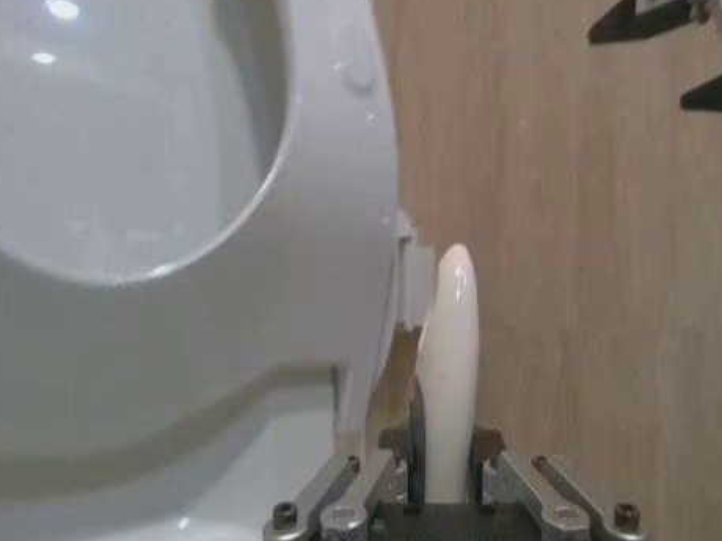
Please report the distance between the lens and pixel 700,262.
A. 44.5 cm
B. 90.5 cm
A
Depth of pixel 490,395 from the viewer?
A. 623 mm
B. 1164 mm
A
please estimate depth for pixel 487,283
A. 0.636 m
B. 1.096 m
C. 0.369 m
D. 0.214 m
A
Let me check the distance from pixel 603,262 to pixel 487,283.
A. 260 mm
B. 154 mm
B
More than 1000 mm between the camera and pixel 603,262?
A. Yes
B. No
B
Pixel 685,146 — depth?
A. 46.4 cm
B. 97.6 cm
A
